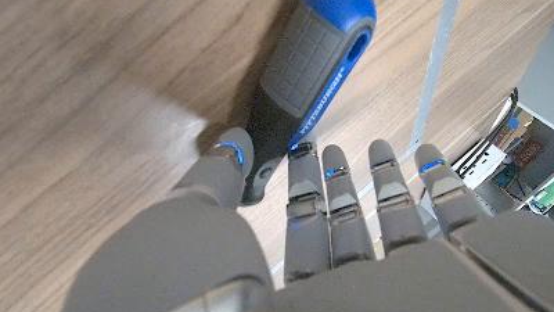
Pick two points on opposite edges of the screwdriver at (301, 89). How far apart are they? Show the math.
Physical size ≈ 3.2 cm
Opposite edges: (263, 69), (328, 103)
Apparent size = √((328 - 263)² + (103 - 69)²) = 73 px
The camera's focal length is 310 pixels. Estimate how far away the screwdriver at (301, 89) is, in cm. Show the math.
Depth = focal length · physical size / apparent size = 310 · 3.2 / 73 = 13.6 cm
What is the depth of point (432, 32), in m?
0.22
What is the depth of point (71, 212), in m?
0.14
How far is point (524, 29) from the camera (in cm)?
32.3
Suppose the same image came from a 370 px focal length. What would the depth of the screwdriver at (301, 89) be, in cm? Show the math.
Depth = focal length · physical size / apparent size = 370 · 3.2 / 73 = 16.2 cm
